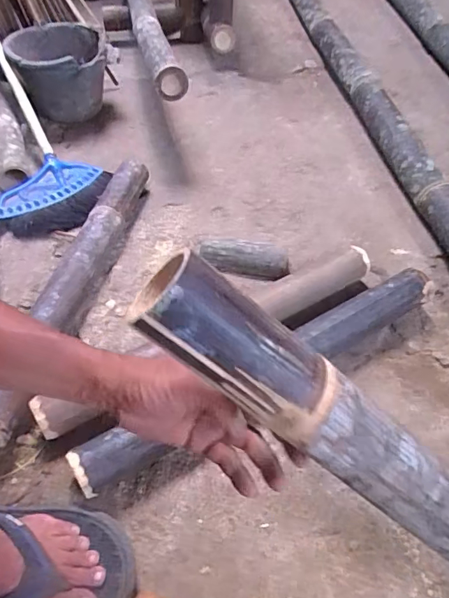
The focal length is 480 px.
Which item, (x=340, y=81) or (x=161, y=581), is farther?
(x=340, y=81)

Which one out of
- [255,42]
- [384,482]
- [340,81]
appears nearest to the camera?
[384,482]

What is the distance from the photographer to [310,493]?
2.026 feet

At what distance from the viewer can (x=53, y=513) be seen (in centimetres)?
57.0

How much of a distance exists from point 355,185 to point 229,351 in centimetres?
87.5

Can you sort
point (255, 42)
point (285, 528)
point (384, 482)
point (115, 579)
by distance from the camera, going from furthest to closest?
point (255, 42) > point (285, 528) > point (115, 579) > point (384, 482)

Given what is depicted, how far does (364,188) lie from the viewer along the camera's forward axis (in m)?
1.054

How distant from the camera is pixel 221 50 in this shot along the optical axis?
144.9 cm

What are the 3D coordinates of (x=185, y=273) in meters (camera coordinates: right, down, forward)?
(-0.023, -0.016, 0.283)

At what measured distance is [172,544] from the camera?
57.7 centimetres

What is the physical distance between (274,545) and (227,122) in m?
1.019

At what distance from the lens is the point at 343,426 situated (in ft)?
1.075

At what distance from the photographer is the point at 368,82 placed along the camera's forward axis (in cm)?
122.6

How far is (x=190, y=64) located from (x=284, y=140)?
0.536m

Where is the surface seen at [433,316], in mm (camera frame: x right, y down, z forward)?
(362, 30, 827)

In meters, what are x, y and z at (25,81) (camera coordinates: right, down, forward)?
(-0.476, -0.519, 1.131)

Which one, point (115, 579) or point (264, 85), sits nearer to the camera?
point (115, 579)

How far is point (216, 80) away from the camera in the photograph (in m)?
1.447

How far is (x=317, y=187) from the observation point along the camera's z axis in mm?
1073

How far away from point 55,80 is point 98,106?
0.150m

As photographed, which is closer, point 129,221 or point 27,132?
point 129,221

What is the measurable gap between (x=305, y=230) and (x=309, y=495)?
1.762 feet

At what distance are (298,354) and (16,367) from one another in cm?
23.8
